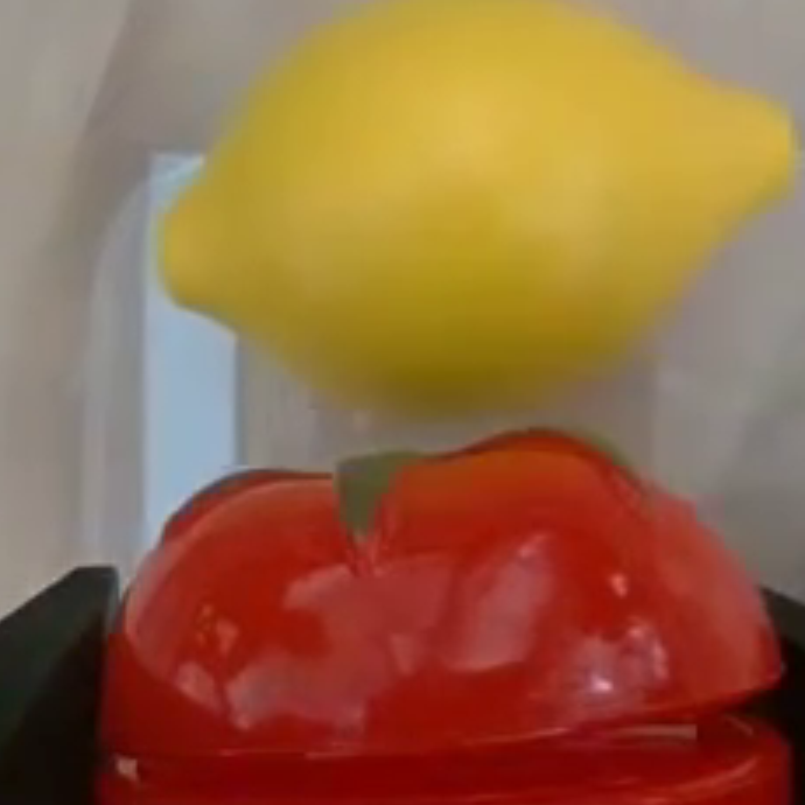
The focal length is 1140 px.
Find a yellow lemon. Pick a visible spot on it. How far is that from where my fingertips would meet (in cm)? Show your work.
Where the fingertips would meet: at (403, 627), depth ≈ 10.9 cm
Yellow lemon: at (481, 180), depth ≈ 9.2 cm
Forward = object depth − fingertip depth = 9.2 − 10.9 = -1.7 cm
Right of the fingertips ≈ 0.5 cm
Down from the fingertips ≈ -3.9 cm
Distance = √(forward² + right² + down²) = √((-1.7)² + 0.5² + (-3.9)²) = 4.3 cm
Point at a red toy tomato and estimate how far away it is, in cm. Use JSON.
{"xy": [439, 792], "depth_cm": 7.5}
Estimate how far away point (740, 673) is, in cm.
8.1
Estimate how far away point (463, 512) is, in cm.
8.2
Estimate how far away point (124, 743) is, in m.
0.083
